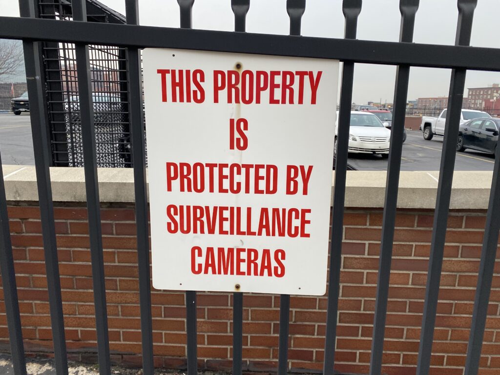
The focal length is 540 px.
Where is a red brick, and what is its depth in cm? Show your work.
Location: (443, 282)
Edge pixels: (411, 279), (456, 280)
Span in the image = sqrt((456 - 411)^2 + (280 - 279)^2) = 45 px
Real span: about 19.5 cm
Depth = focal length * real span / span in the image = 540 * 19.5 / 45 = 234.0 cm
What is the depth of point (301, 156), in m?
1.91
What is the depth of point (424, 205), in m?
2.30
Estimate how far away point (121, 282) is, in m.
2.39
